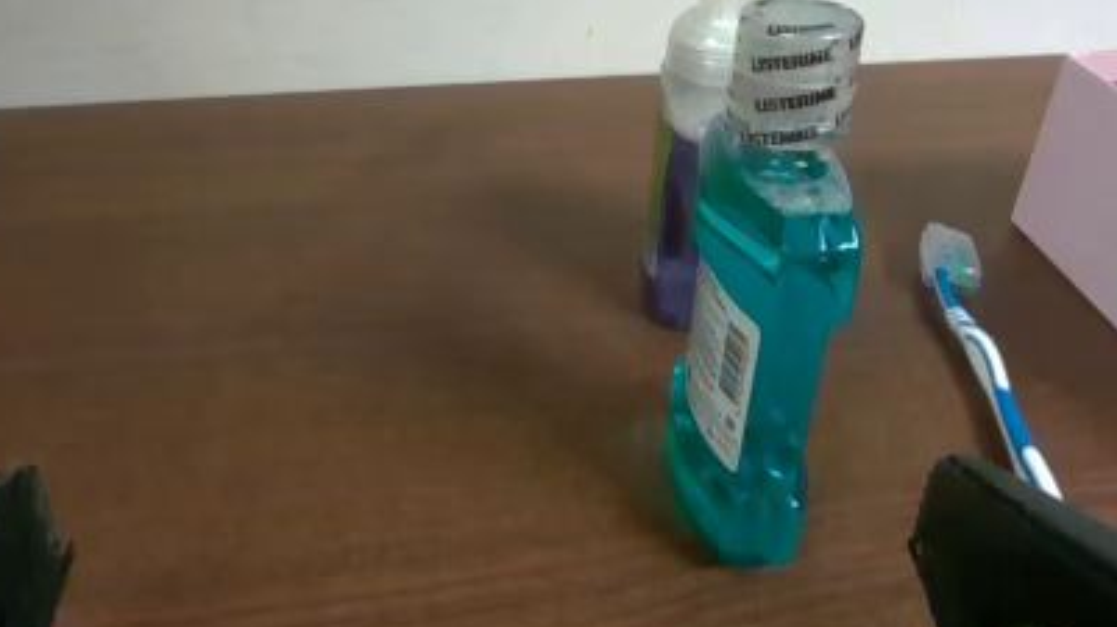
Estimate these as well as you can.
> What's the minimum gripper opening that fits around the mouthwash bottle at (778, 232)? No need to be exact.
5 cm
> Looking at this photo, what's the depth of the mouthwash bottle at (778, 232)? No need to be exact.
24 cm
